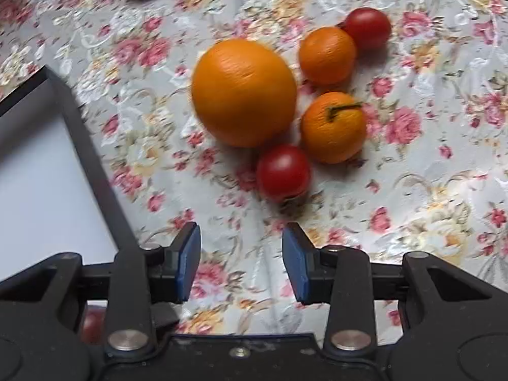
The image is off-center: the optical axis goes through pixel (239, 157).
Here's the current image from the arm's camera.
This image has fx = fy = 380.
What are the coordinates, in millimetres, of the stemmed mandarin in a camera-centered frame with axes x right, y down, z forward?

(54, -7, 219)

